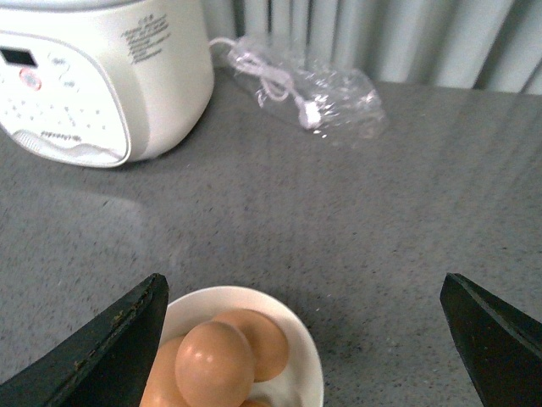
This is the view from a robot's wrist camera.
How far in the gripper's pointing direction does the round white bowl at [298, 387] lie beyond the fingertips (centimeters)? 5.1cm
how far is the round white bowl at [298, 387] off the gripper line vertically in the hand cam
Report lengths in centimeters. Down 13.5cm
Could you work out how far sideways the hand has to go to line up with the round white bowl at [298, 387] (centimeters)? Right 0.9cm
